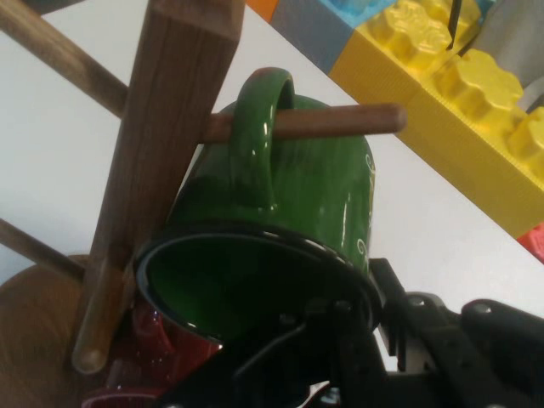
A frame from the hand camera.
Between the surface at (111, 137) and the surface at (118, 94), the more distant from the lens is the surface at (111, 137).
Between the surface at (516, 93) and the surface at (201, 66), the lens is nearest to the surface at (201, 66).
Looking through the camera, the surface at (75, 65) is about 137 mm away.
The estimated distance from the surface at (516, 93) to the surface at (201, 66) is 868 mm.
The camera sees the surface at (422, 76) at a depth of 872 mm.
